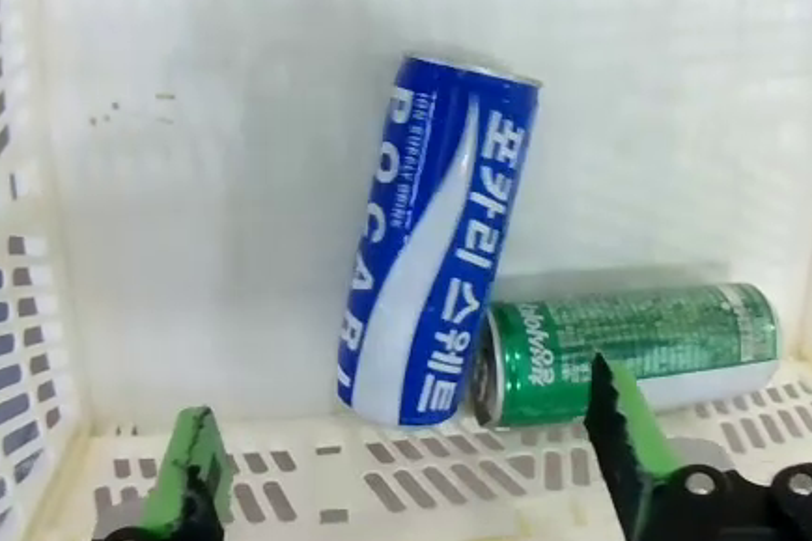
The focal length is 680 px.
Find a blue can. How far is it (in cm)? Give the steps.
Location: (462, 120)
Edges: (365, 230), (498, 262)
Size in the image = √((498 - 365)² + (262 - 230)²) = 137 px
True size ≈ 4.7 cm
Depth = focal length · true size / size in the image = 680 · 4.7 / 137 = 23.3 cm
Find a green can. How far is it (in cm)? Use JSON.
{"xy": [697, 344], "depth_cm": 25.2}
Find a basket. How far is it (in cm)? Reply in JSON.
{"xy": [96, 17], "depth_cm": 23.9}
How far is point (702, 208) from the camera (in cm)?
28.5
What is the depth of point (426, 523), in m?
0.23
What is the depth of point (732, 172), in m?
0.28
